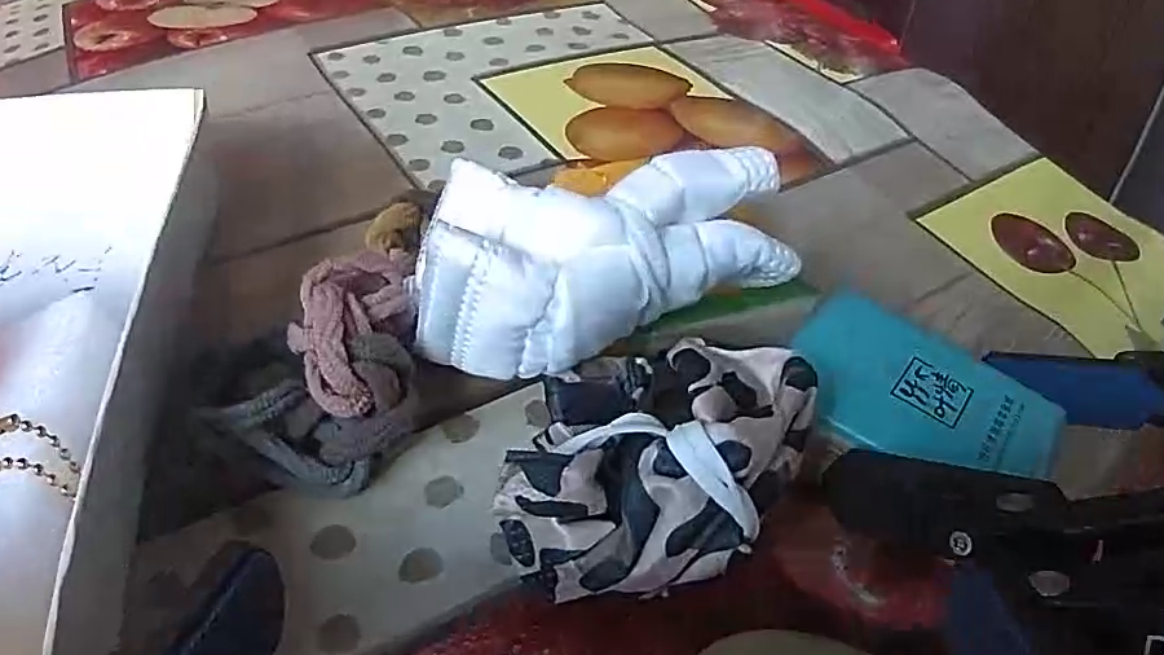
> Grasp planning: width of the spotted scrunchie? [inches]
2.4 inches
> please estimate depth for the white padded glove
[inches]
6.2 inches
